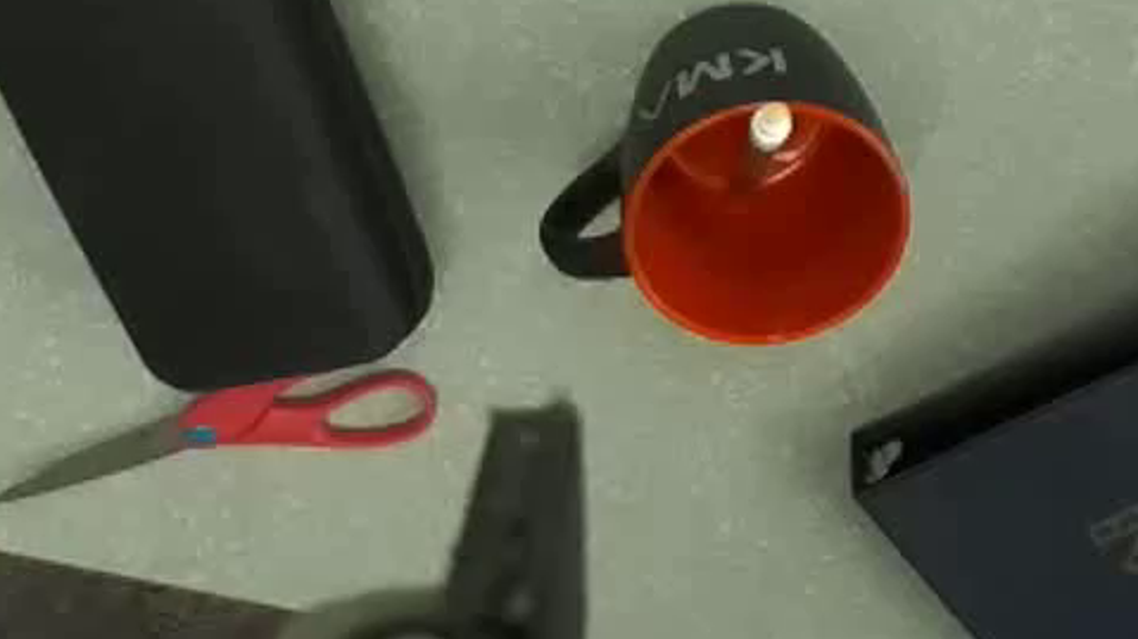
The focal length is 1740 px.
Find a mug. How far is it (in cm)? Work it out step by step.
Pixel: (749, 172)
Edges: (630, 112), (887, 280)
Span in pixels = √((887 - 630)² + (280 - 112)²) = 307 px
True span ≈ 9.9 cm
Distance = focal length × true span / span in pixels = 1740 × 9.9 / 307 = 56.1 cm
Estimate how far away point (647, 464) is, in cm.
69.9
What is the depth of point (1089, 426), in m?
0.635
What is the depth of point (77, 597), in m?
1.763
